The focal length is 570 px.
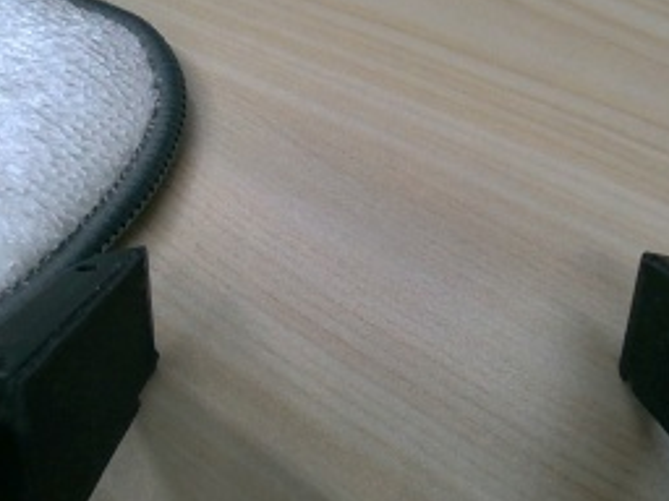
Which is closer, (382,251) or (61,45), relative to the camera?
(382,251)

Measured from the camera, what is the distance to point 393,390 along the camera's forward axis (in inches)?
3.93

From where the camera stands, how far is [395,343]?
10.4 centimetres

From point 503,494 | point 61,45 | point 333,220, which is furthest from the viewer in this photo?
point 61,45

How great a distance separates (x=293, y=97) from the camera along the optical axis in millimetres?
130

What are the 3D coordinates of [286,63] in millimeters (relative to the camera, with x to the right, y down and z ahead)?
(-12, -45, 134)

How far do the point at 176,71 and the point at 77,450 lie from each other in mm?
91

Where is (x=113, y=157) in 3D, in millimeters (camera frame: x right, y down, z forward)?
(-47, -20, 120)

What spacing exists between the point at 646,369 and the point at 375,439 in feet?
0.143

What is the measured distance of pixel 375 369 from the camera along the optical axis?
102 millimetres

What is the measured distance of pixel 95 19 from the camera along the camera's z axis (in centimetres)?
14.0

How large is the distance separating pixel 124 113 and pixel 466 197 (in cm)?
7.8

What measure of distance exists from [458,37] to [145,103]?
0.077 metres

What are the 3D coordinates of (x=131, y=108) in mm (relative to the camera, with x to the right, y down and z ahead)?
(-46, -32, 127)

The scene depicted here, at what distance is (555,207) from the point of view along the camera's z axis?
11.7 cm

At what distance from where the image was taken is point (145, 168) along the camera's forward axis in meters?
0.118

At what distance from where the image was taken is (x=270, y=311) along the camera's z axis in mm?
106

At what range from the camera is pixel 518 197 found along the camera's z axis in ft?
0.386

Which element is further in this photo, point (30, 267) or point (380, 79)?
point (380, 79)

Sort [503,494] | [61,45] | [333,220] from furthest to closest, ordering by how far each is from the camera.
[61,45], [333,220], [503,494]

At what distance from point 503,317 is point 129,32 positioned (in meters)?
0.110

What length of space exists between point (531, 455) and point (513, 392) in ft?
0.034

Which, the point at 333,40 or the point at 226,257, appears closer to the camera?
the point at 226,257
